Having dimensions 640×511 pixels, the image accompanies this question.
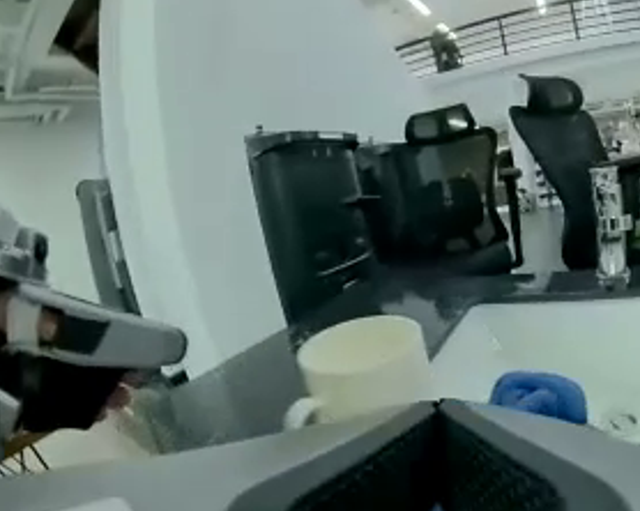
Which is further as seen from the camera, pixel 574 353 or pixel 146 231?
pixel 146 231

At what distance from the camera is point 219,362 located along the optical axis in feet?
2.879

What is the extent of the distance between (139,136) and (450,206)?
3.935ft

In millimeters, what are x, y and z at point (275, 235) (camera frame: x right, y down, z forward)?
(-159, -68, 1272)

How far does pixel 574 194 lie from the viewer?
2.948 feet

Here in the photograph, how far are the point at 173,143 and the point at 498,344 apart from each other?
0.804m

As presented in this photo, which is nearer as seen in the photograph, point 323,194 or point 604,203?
point 604,203

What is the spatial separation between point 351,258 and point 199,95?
856 millimetres

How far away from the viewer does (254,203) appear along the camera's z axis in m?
0.995

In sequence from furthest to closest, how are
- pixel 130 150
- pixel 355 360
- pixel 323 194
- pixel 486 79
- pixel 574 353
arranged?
pixel 486 79, pixel 323 194, pixel 130 150, pixel 574 353, pixel 355 360

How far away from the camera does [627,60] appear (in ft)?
11.313

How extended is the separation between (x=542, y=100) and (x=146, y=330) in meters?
1.354

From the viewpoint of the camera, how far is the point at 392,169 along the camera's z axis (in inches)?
65.60

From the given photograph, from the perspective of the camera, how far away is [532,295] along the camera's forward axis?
1.436 ft

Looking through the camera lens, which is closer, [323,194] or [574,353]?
[574,353]

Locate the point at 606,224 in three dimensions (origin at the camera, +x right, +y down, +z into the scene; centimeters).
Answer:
(40.2, -4.1, 37.9)

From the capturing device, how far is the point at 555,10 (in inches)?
162.97

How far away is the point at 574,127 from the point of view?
1019mm

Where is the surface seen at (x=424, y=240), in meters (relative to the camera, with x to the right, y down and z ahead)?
(0.474, -0.067, 1.546)

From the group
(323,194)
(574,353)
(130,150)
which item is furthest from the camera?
(323,194)

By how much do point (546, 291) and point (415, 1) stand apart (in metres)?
7.296

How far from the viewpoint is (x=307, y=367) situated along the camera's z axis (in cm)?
20.9

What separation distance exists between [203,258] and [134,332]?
26.98 inches
